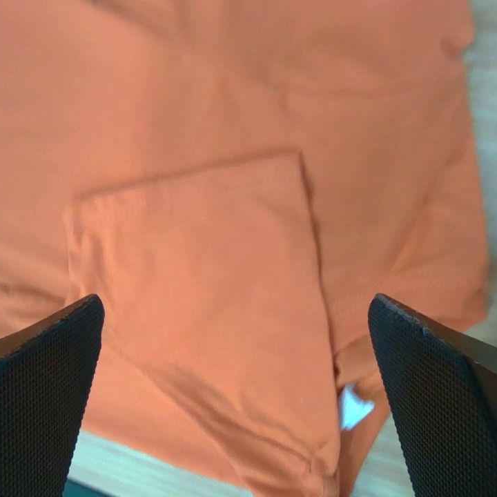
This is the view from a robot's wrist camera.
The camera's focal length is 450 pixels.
how far forward along the tool axis is the orange cloth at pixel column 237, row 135 relative to the finger tips
Measure in centimetres. -> 12.9
How big is the sideways gap from the hand to the orange cloth, and which way, in centimetres? Use signs: + is left. -> 0.1
